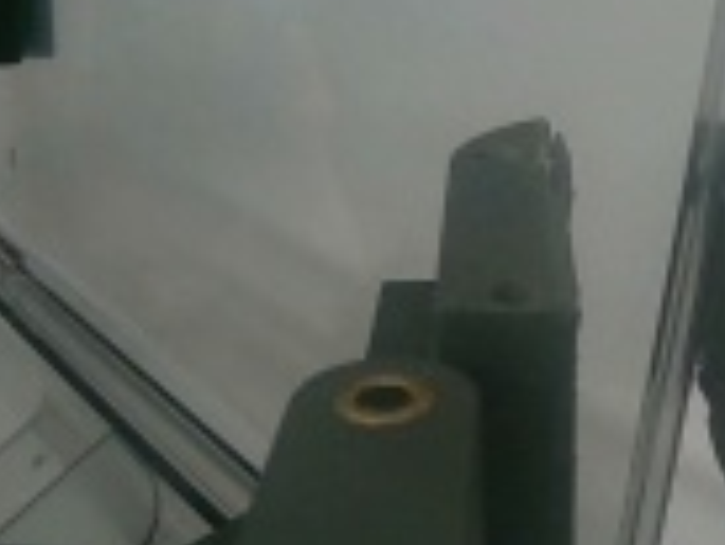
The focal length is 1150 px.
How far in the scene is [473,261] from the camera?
8.3 cm

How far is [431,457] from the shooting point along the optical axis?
68 millimetres

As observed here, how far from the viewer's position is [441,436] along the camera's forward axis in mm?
70

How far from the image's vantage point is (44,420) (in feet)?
0.837

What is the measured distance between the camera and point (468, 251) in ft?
0.280

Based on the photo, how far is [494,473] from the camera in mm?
78

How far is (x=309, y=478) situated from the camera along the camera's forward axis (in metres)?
0.067

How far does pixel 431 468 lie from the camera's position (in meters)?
0.067

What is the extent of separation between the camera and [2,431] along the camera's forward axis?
261mm
